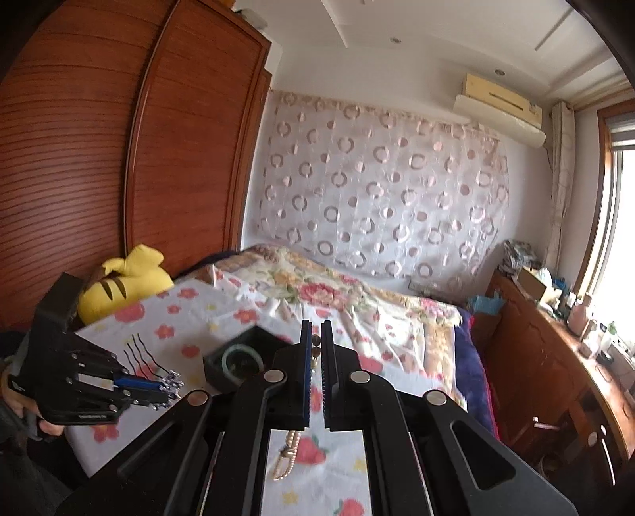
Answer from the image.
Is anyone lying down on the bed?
No, nobody is lying on the bed.
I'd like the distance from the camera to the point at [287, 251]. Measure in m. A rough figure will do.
1.6
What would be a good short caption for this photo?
Robot gripper over a bed in a bedroom
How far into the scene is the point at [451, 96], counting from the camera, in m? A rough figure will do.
1.5
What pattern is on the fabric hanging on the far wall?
Rings and dots
